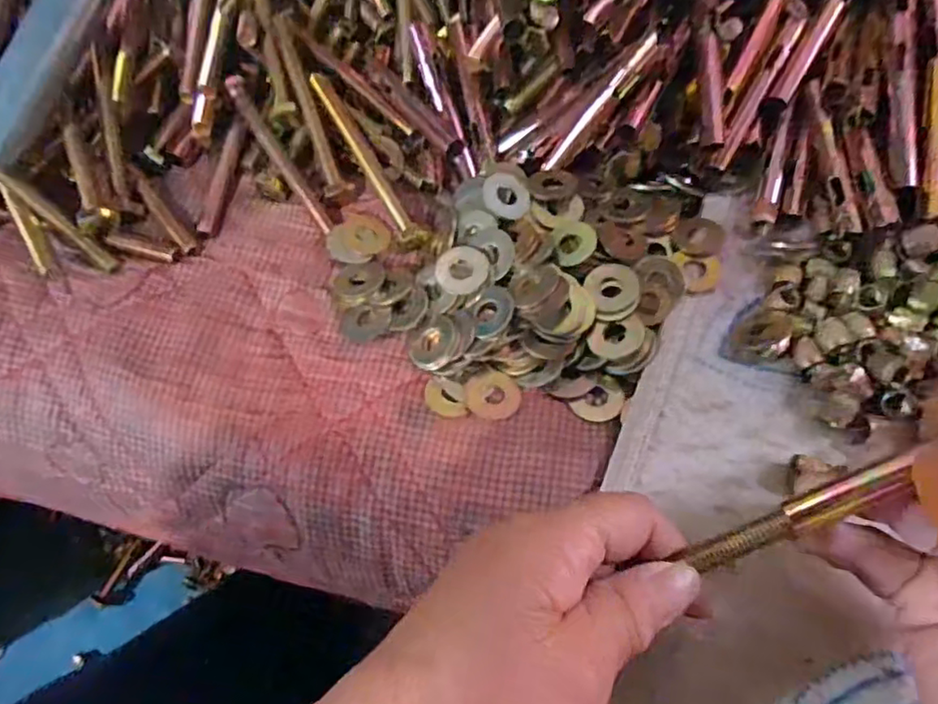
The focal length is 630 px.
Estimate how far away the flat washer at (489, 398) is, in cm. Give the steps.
Opposite edges: (464, 395), (522, 395)
Actual size: about 2.6 cm
Apparent size = 522 - 464 = 58 px
Distance from the camera = focal length * actual size / apparent size = 630 * 2.6 / 58 = 28.2 cm
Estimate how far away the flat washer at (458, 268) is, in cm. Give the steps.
Opposite edges: (433, 270), (490, 270)
Actual size: about 2.6 cm
Apparent size = 490 - 433 = 57 px
Distance from the camera = focal length * actual size / apparent size = 630 * 2.6 / 57 = 28.7 cm
